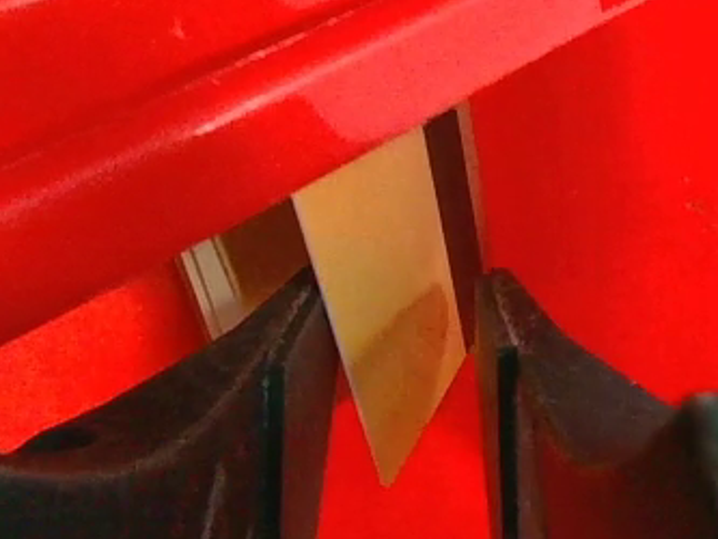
distance camera pixel <264, 468>
3.8 inches
What distance separates pixel <195, 455> from the camera?
2.8 inches
How far is pixel <365, 527> beyond pixel <525, 24> as seen from the camera?
3.6 inches
What's the z-distance of pixel <302, 145> from the camera?
2.6 inches
is pixel <417, 455> closer than 4.6 inches to the camera
no
Report the depth value at pixel <427, 59>.
2.6 inches
